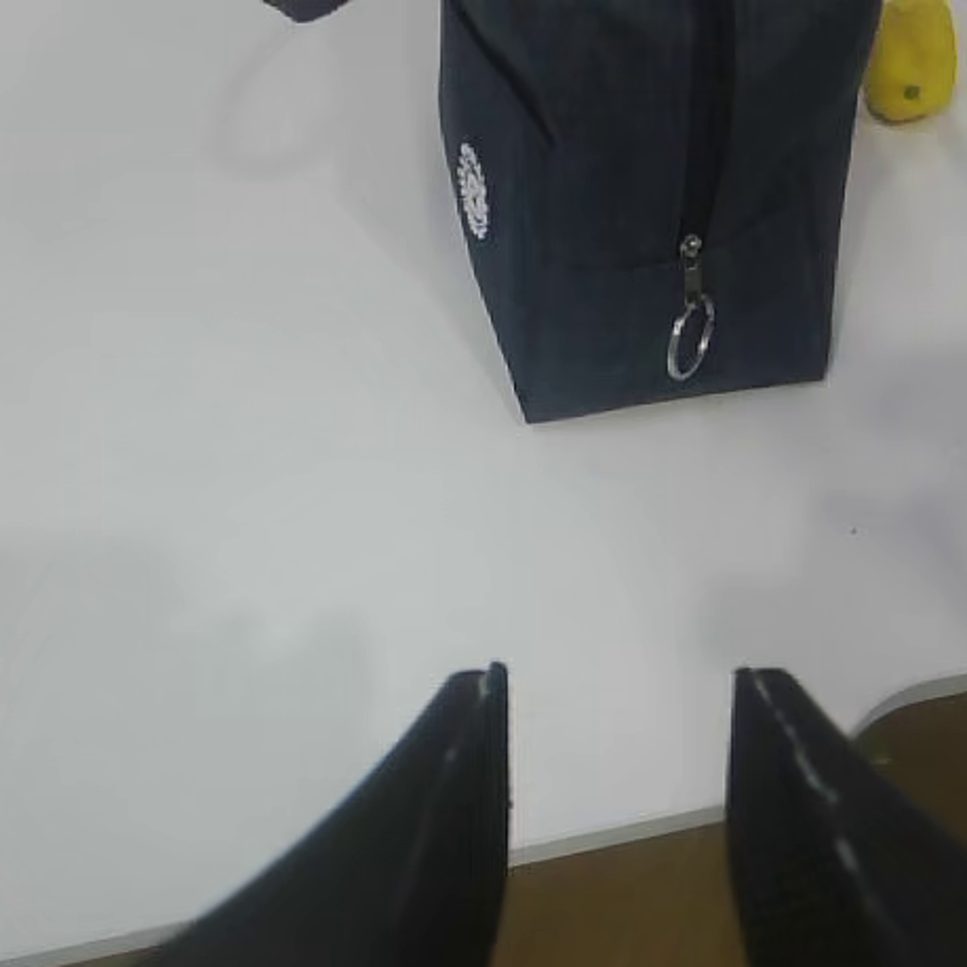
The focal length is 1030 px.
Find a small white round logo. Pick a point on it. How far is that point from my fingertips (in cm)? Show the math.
Where the fingertips would meet: pixel (620, 744), depth ≈ 12.0 cm
Small white round logo: pixel (470, 178), depth ≈ 40.5 cm
Ahead = object depth - fingertip depth = 40.5 - 12.0 = 28.5 cm
Right of the fingertips ≈ -5.3 cm
Down from the fingertips ≈ -14.6 cm
Distance = sqrt(ahead^2 + right^2 + down^2) = sqrt(28.5^2 + (-5.3)^2 + (-14.6)^2) = 32.5 cm
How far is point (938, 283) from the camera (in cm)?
45.7
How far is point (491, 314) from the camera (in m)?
0.427
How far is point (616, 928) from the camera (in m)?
0.356
